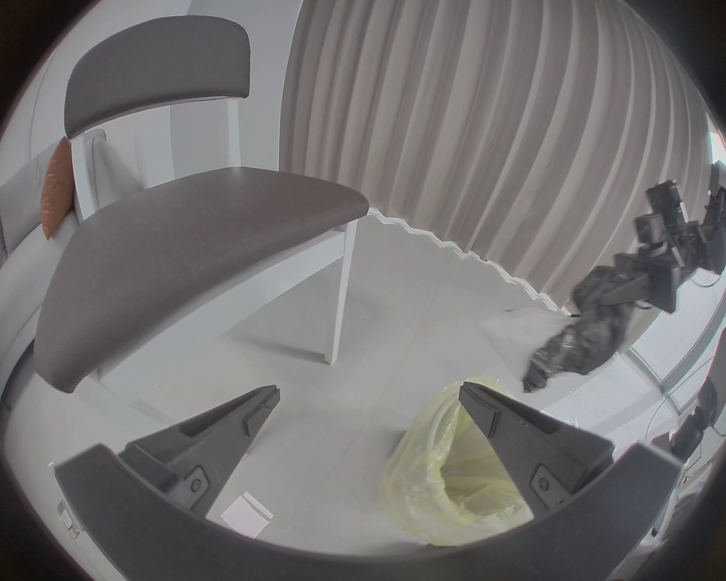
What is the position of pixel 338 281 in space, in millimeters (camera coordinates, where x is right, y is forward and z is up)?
(-41, 344, 19)

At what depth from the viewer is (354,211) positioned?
8.96 inches

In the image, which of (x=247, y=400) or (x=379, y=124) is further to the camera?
(x=379, y=124)

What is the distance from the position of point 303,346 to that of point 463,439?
0.470 meters

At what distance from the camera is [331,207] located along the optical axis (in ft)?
0.665

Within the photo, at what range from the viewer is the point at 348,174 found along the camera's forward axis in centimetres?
139.5

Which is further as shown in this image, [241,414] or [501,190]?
[501,190]

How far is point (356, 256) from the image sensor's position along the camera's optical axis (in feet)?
3.240

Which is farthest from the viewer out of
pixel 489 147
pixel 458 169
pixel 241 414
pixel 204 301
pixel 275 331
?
pixel 458 169

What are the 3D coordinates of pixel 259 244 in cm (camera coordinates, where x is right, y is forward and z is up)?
(-7.8, 13.7, 3.6)

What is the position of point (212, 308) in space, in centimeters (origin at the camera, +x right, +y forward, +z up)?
(-12.4, 13.8, -1.4)

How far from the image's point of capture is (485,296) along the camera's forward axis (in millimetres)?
933

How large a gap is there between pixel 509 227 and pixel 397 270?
82.8 cm

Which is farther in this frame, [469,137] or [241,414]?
[469,137]

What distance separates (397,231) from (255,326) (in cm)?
108.3

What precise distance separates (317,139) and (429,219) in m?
1.124

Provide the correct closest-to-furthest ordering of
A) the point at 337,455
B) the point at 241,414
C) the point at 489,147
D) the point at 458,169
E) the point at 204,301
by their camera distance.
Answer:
the point at 241,414 → the point at 204,301 → the point at 337,455 → the point at 489,147 → the point at 458,169

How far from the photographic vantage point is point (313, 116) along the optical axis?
121.8cm

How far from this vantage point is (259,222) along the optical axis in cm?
15.1

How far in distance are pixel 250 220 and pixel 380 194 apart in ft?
4.674

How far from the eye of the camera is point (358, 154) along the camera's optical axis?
1296 mm

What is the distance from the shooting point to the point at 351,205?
0.224 meters

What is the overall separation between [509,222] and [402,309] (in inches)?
37.39
